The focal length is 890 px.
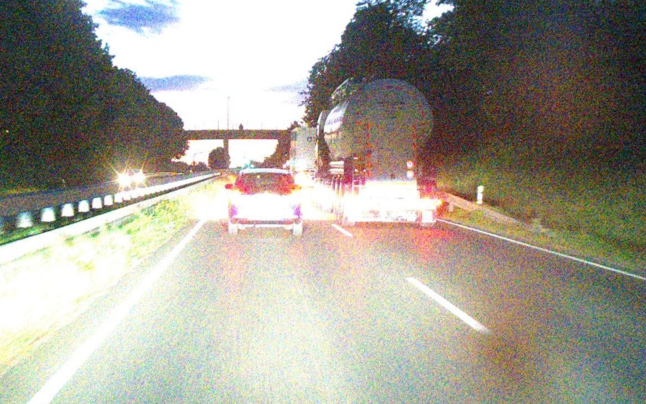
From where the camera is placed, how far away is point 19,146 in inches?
2499

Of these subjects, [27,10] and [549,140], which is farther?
[27,10]

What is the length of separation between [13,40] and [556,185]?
3425 centimetres

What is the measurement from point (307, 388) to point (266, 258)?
29.2 feet

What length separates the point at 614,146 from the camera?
27.3 m

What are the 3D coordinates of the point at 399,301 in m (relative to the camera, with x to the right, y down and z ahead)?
(0.88, 1.09, 10.43)

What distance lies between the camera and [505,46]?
28.7 metres

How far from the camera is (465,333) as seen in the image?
861 centimetres

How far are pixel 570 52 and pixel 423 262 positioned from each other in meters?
13.4

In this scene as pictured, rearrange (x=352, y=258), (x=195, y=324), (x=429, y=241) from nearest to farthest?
(x=195, y=324)
(x=352, y=258)
(x=429, y=241)

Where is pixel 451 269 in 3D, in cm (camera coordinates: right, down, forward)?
(196, 98, 1381)

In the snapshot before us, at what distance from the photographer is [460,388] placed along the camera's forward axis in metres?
6.37

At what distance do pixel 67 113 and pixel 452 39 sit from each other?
46.9m

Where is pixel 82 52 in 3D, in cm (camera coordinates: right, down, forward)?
(-1547, -911, 5638)

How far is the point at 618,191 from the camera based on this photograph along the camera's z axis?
83.5 feet

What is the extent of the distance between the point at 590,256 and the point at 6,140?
55.2m

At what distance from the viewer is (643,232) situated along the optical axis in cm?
2030

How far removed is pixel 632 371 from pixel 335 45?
71650 millimetres

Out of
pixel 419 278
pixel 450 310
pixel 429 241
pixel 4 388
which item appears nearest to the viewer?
pixel 4 388

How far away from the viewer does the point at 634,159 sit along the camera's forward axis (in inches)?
1080

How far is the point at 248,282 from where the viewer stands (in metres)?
11.8

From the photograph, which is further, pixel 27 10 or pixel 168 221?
pixel 27 10
